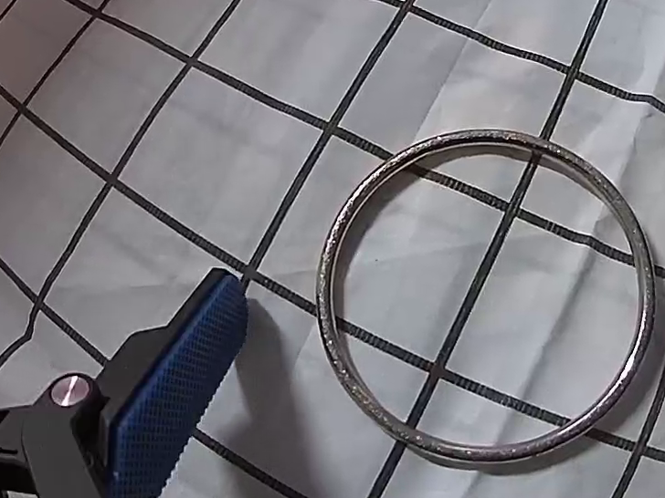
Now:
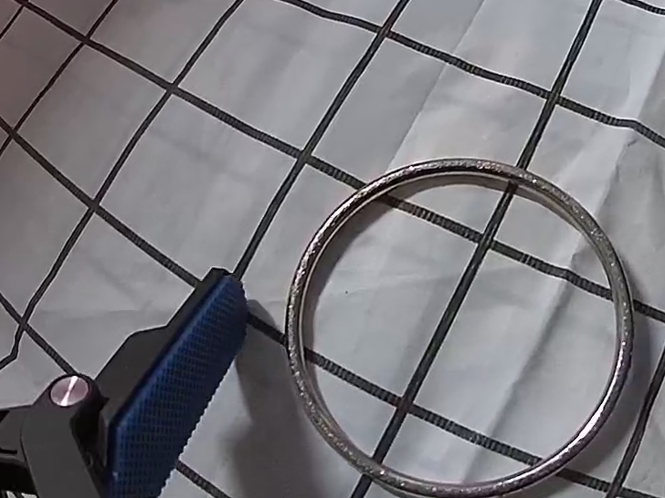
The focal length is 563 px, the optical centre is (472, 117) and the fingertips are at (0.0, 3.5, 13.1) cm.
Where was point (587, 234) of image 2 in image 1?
[609, 202]
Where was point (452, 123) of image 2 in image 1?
[476, 96]
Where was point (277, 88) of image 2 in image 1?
[299, 61]
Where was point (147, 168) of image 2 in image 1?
[167, 141]
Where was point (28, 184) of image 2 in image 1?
[40, 160]
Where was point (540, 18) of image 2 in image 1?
out of view
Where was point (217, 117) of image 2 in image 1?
[240, 89]
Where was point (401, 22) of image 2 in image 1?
out of view
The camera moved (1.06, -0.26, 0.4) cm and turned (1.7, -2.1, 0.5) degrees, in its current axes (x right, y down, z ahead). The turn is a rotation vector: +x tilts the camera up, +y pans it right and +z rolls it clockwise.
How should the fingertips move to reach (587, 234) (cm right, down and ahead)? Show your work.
Match in image 1: (609, 202)
Lens distortion: small
Without the rotation = (609, 202) rotated by (-1.7, 2.1, -0.5) degrees = (633, 219)
Parallax in x = 633 - 587 = 46 px
Pixels from centre = 633 - 472 = 161 px
Depth = (focal length * move right - pixels from centre * move ahead) / parallax = (563 * 1.06 - 161 * 0.4) / 46 = (596.78 - 64.4) / 46 = 532.38 / 46 = 11.6 cm
Right of the camera = (x - centre x) * depth / focal length = (587 - 472) * 11.6 / 563 = 2.4 cm
Down from the camera = (y - centre y) * depth / focal length = (234 - 117) * 11.6 / 563 = 2.4 cm
Offset = (right, down, depth) - fingertips = (2.4, 2.4, 11.6) - (0.0, 3.5, 13.1) = (2.4, -1.1, -1.5) cm
Between the fingers? maybe
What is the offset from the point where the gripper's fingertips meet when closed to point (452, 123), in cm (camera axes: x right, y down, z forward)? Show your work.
Match in image 1: (476, 96)
Lens distortion: small
Without the rotation = (476, 96) rotated by (-1.7, 2.1, -0.5) degrees = (497, 113)
Parallax in x = 497 - 452 = 45 px
Pixels from centre = 497 - 472 = 25 px
Depth = (focal length * move right - pixels from centre * move ahead) / parallax = (563 * 1.06 - 25 * 0.4) / 45 = (596.78 - 10) / 45 = 586.78 / 45 = 13.0 cm
Right of the camera = (x - centre x) * depth / focal length = (452 - 472) * 13.0 / 563 = -0.5 cm
Down from the camera = (y - centre y) * depth / focal length = (123 - 117) * 13.0 / 563 = 0.1 cm
Offset = (right, down, depth) - fingertips = (-0.5, 0.1, 13.0) - (0.0, 3.5, 13.1) = (-0.5, -3.4, -0.1) cm
Between the fingers? no
